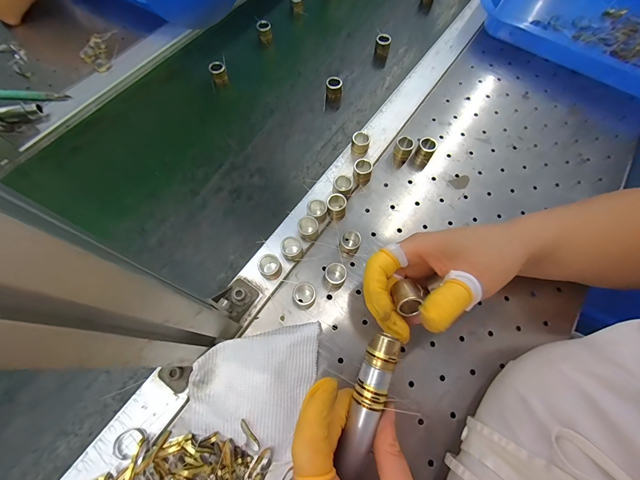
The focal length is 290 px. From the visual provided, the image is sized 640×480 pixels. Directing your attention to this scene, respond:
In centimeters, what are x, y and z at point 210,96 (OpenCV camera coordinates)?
(-14.8, -19.4, 38.5)

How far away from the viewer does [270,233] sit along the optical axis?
0.298m

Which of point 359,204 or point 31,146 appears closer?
point 359,204

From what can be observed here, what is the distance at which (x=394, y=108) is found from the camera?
368 millimetres

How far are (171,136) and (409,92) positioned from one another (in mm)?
315

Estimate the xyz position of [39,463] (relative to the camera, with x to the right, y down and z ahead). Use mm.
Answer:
(-224, 179, 228)

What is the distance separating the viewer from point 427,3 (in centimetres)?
47.5

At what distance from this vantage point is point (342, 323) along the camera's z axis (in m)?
0.265

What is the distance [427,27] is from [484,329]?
473 mm

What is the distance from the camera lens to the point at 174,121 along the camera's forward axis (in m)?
0.371

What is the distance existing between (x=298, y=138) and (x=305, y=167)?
0.155 feet

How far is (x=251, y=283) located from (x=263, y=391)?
0.096 meters

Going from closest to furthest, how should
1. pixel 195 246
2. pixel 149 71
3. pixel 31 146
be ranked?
pixel 195 246 < pixel 31 146 < pixel 149 71

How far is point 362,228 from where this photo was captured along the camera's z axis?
30.1 centimetres

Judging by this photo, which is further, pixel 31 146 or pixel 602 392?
pixel 31 146

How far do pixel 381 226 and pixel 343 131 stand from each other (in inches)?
5.53

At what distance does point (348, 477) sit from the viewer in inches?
6.68

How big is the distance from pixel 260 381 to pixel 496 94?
45.2 cm

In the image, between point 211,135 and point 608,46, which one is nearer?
point 211,135

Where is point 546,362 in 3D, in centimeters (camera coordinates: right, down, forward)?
(16.1, 8.7, 20.2)

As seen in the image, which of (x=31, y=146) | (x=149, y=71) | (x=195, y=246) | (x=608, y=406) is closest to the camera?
(x=608, y=406)

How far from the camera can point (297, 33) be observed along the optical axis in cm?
44.2

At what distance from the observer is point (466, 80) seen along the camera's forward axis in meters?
0.393
